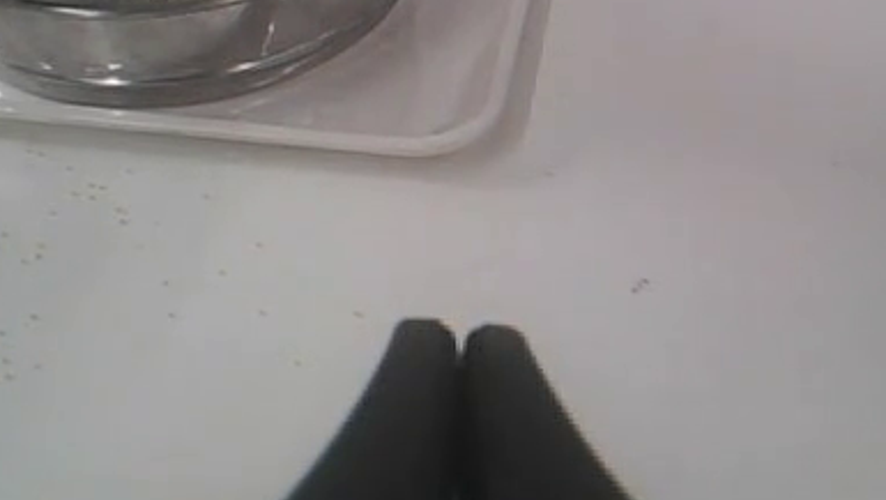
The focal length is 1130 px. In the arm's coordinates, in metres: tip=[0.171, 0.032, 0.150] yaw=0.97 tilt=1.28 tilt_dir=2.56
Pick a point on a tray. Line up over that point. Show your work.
Tray: at (419, 88)
Going straight down, the gripper lands: below the image
Offset right in the image: about -0.024 m
Offset up in the image: about 0.286 m
Image right, in the arm's axes = (cos(yaw), sin(yaw)) = (cos(0.97), sin(0.97)) = (0.565, 0.825)
Image up, in the arm's axes = (-sin(yaw), cos(yaw)) = (-0.825, 0.565)
Move = offset right * image right + offset up * image up = -0.024 * (0.565, 0.825) + 0.286 * (-0.825, 0.565) = (-0.250, 0.142) m
Goal = tip + move = (0.171, 0.032) + (-0.250, 0.142) = (-0.079, 0.174) m
Distance to move = sqrt((-0.250)^2 + 0.142^2) = 0.288 m
Lined up already (within 0.02 m)? 0.288 >= 0.02, so no
